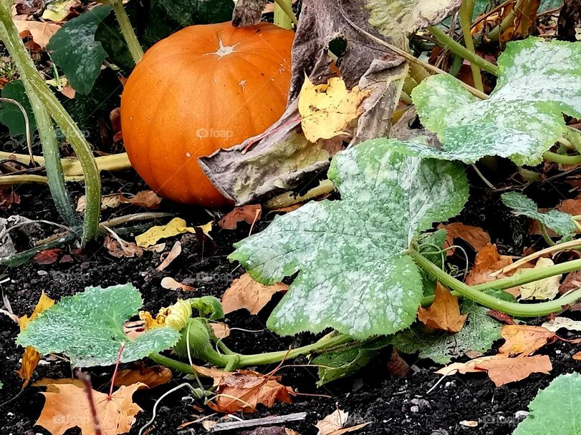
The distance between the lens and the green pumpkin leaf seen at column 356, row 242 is 4.5 feet.
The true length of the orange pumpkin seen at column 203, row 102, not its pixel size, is 0.9 feet.
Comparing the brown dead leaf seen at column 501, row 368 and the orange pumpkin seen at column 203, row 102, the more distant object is the orange pumpkin.
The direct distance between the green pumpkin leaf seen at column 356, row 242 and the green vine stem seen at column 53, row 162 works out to 2.0 feet.
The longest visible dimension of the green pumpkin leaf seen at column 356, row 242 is 0.8 feet.
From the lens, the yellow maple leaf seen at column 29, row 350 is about 4.7 feet away.
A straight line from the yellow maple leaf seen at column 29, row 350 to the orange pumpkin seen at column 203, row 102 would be 1.8 feet long.
